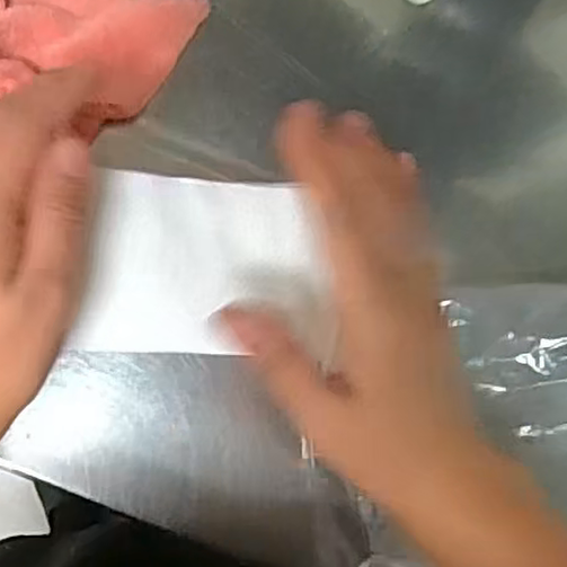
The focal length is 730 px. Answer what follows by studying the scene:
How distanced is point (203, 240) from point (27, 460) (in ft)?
0.51

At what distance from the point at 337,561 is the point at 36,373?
0.20 meters

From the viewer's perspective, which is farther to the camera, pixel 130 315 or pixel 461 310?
pixel 461 310

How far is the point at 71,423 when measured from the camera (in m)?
0.38

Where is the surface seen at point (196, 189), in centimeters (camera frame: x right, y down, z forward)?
(-3.9, -4.2, 32.7)

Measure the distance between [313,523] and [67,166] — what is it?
23.1cm

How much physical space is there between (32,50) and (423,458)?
0.27 metres

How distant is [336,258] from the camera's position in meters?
0.29

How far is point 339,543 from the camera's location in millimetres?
387

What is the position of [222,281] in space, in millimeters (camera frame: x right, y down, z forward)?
(-28, -1, 328)

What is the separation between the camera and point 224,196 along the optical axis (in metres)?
0.33

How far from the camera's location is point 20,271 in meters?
0.26

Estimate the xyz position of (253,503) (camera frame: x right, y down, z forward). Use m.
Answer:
(-0.017, 0.120, 0.396)

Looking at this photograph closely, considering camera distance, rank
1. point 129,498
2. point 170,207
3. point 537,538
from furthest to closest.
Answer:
1. point 129,498
2. point 170,207
3. point 537,538

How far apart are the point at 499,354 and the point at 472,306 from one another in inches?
1.17

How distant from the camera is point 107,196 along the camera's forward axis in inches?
12.47

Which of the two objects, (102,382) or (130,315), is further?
(102,382)

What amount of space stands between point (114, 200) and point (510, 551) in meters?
0.21

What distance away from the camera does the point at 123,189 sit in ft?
1.05

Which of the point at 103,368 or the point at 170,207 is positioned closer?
the point at 170,207

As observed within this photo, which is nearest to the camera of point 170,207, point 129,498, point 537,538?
point 537,538

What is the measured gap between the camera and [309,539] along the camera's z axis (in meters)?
0.39

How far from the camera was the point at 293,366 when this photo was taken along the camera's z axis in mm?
279
